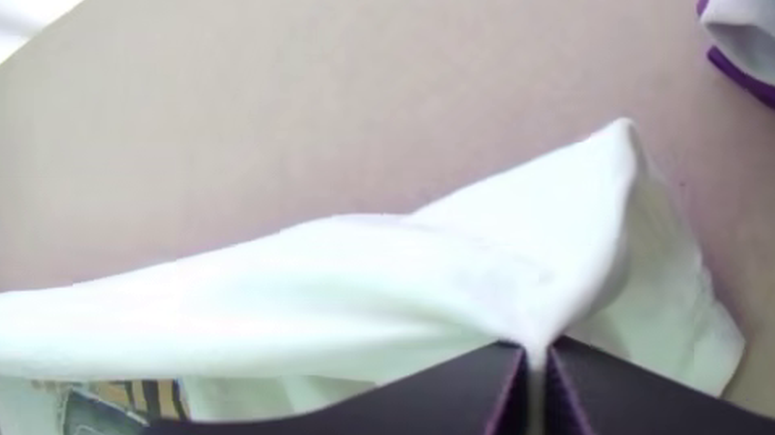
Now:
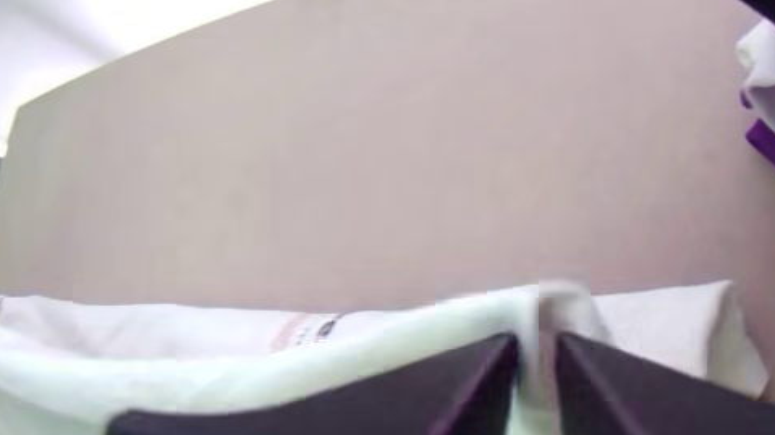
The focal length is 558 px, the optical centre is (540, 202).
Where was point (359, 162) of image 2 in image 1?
[270, 122]
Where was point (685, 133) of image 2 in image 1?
[633, 54]
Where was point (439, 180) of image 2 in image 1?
[355, 134]
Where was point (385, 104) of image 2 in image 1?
[289, 51]
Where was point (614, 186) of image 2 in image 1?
[552, 125]
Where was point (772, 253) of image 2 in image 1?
[744, 195]
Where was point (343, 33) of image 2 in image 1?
out of view
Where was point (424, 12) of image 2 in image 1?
out of view
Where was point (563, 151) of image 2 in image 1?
[491, 86]
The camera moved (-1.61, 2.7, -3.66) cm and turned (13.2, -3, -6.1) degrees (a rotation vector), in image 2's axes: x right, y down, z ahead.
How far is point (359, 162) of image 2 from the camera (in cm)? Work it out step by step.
Match in image 1: (270, 122)
Lens distortion: too large to triangulate
Depth by eye ~ 28.2 cm
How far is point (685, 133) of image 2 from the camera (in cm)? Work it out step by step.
Match in image 1: (633, 54)
Lens distortion: small
Corrected for the turn = (633, 54) rotated by (-13.2, 3, 6.1) degrees = (668, 197)
Parallax in y = 197 - 133 = 64 px
Pixels from centre = 197 - 202 = -5 px
Depth = (focal length * move down - pixels from centre * move ahead) / parallax = (558 * 2.7 - (-5) * (-3.66)) / 64 = (1506.6 - 18.3) / 64 = 1488.3 / 64 = 23.3 cm
